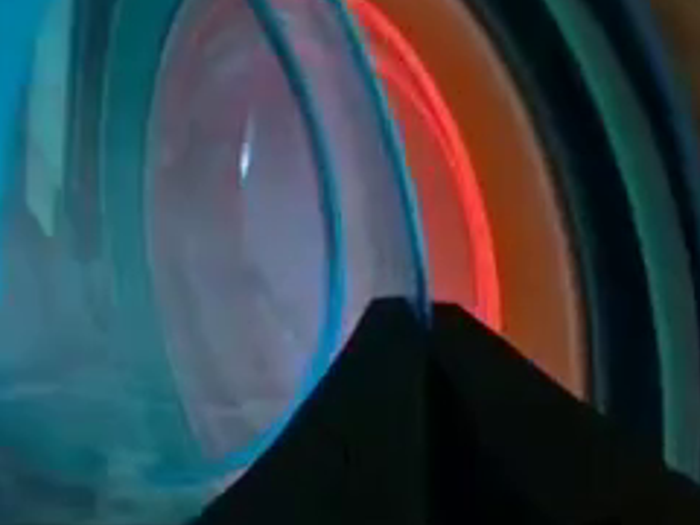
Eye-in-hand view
Question: Looking at this photo, would you say pixel (x=333, y=465) is nearer to the camera than pixel (x=593, y=51)? Answer yes or no.
Answer: Yes.

Question: need distance pixel (x=453, y=363) to the orange-red plate at (x=494, y=249)
Answer: About 10.2cm, straight-line.

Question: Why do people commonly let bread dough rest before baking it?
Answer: Resting gives the yeast time to produce gas, which makes the dough rise and the bread lighter.

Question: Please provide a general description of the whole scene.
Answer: The photo is a blurry close-up of several round, plate-like objects arranged one behind another, in shades of blue, teal, red and orange. A dark, angular shape rises from the bottom edge and covers part of them. The left side is washed in pale blue tones, and the surroundings are hard to make out.

Question: Tell which is farther away: the orange-red plate at (x=494, y=249) or pixel (x=453, y=363).
Answer: It would be the orange-red plate at (x=494, y=249).

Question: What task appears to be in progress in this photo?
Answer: A dark gripper appears to be reaching toward or handling a row of colourful round dishes.

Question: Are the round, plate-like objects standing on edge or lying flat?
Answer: They appear to be standing on edge, one behind another.

Question: Checking: how far is pixel (x=395, y=433) from my camera right now?
Answer: Somewhere near 7.3cm.

